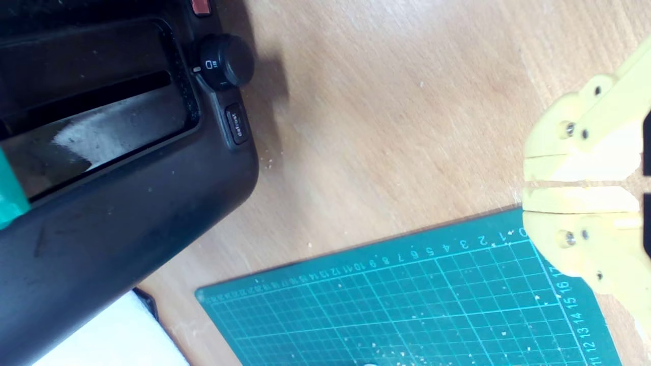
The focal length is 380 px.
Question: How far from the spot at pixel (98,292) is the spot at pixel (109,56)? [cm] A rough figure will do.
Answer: 13

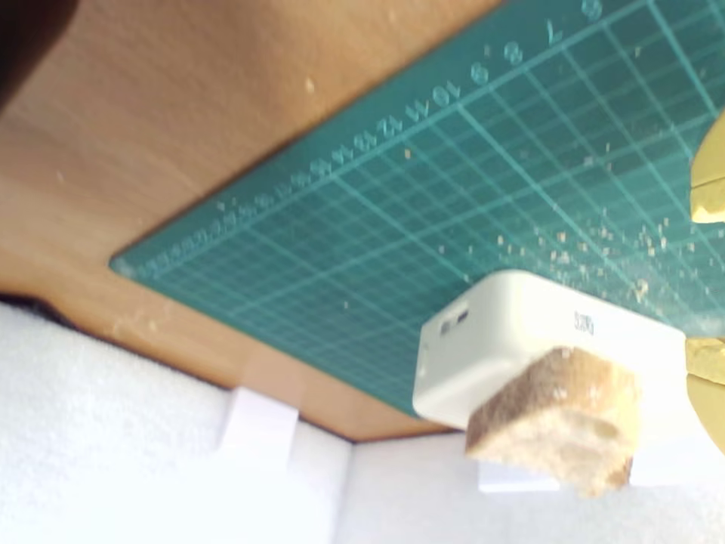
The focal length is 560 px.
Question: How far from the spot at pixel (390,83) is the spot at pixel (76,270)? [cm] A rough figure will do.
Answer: 28

